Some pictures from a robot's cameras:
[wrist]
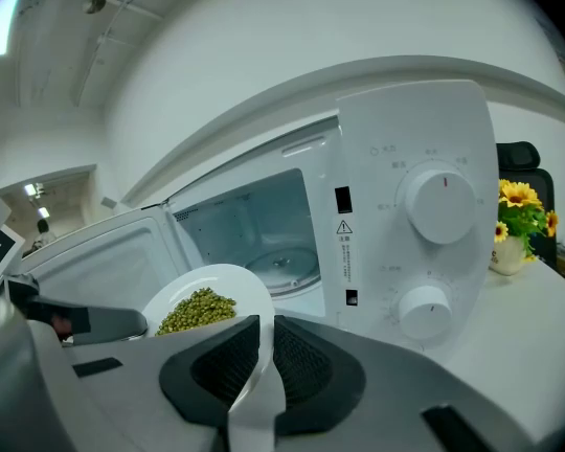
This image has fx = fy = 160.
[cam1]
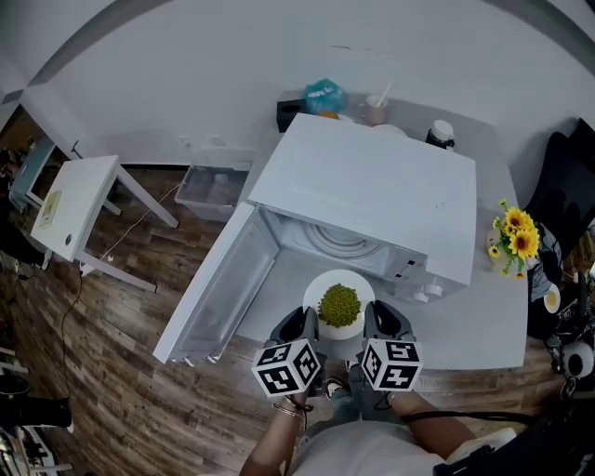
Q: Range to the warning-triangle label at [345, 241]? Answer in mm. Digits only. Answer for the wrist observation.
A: 141
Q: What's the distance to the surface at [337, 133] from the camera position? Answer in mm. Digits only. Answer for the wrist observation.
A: 116
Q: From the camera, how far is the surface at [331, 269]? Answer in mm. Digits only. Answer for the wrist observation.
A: 157
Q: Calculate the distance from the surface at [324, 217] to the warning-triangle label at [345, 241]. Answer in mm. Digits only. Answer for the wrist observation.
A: 29
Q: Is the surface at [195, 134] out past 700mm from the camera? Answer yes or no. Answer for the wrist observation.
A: Yes
